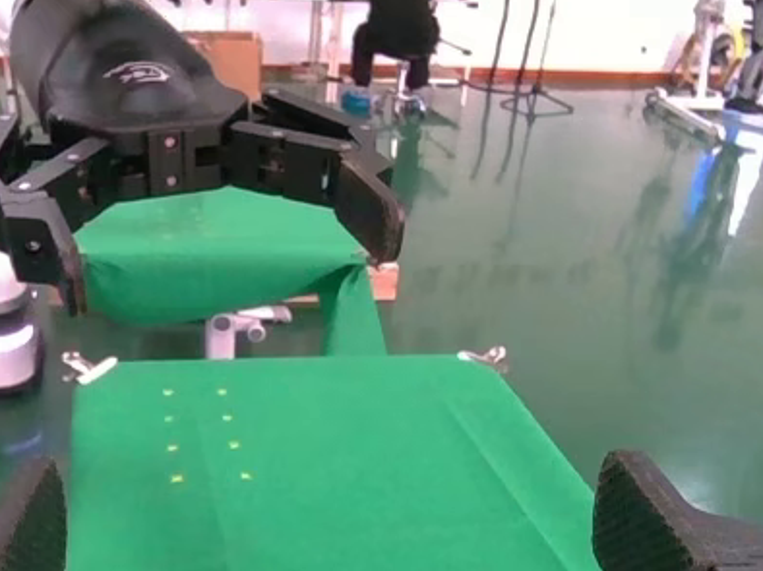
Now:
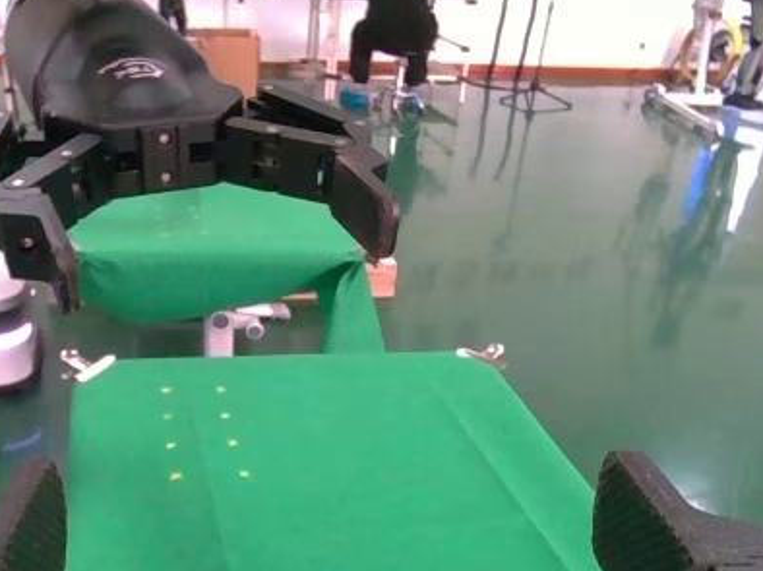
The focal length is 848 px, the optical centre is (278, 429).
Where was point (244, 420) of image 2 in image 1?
[246, 423]
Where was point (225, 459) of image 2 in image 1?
[227, 462]
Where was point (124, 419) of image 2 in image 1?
[126, 421]
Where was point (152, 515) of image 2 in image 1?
[153, 518]
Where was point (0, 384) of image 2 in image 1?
[2, 386]
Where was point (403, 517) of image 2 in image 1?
[405, 520]
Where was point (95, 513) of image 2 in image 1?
[97, 515]
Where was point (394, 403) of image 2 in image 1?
[395, 406]
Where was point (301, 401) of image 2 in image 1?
[302, 404]
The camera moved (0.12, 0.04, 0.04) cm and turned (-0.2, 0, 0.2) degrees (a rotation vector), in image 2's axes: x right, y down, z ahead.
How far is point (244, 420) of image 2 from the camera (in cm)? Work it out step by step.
In image 1: (246, 423)
Lens distortion: small
With the camera's turn undone = (246, 423) rotated by (0.2, 0, -0.2) degrees = (246, 420)
Shift in x = 246 - 244 = 2 px, too small to triangulate
Depth ≈ 100.3 cm
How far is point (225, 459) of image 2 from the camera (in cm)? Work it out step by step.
In image 1: (227, 462)
Lens distortion: small
With the camera's turn undone = (227, 462) rotated by (0.2, 0, -0.2) degrees = (227, 459)
Shift in x = 227 - 225 = 2 px, too small to triangulate
Depth ≈ 93.9 cm
